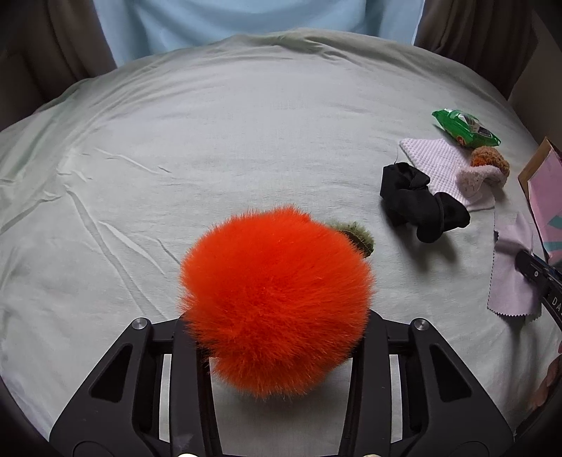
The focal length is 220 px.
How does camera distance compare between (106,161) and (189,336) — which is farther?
(106,161)

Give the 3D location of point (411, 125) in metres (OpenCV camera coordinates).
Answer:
(0.171, -0.122, 0.215)

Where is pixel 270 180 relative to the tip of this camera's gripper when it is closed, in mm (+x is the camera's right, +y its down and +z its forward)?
(-5, -66, 32)

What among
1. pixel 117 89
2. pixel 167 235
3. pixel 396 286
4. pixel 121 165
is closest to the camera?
pixel 396 286

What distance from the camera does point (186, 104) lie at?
0.229 m

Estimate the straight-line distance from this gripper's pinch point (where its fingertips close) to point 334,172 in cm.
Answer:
9.3

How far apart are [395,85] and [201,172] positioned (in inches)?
14.04

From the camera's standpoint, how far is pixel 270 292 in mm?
61

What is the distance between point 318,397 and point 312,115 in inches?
9.65

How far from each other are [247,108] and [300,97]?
0.068 meters

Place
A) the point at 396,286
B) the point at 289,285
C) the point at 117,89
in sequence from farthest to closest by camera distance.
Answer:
the point at 117,89, the point at 396,286, the point at 289,285

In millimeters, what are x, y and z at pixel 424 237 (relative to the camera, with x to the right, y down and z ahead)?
(102, 12, 124)

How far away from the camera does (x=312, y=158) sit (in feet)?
0.566

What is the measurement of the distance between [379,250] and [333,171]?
7.2cm

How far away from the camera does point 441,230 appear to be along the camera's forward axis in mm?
115

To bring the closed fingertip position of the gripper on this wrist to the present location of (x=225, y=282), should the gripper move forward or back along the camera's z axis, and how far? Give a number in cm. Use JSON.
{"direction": "back", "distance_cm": 6.6}

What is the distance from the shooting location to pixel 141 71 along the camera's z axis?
1.100 feet

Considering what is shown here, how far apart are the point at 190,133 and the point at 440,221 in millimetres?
237

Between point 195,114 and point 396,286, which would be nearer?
point 396,286

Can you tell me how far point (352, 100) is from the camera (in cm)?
23.4

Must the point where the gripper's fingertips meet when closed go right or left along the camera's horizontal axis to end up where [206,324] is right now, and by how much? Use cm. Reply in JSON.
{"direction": "left", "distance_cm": 2.3}

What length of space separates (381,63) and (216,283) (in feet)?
1.599

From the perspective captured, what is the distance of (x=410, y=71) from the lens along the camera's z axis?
313mm

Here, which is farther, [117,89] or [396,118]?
[117,89]

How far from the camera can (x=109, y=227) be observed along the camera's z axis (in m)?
0.149

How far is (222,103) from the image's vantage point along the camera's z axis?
22.3cm

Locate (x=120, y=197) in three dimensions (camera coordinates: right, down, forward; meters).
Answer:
(-0.151, -0.022, 0.165)
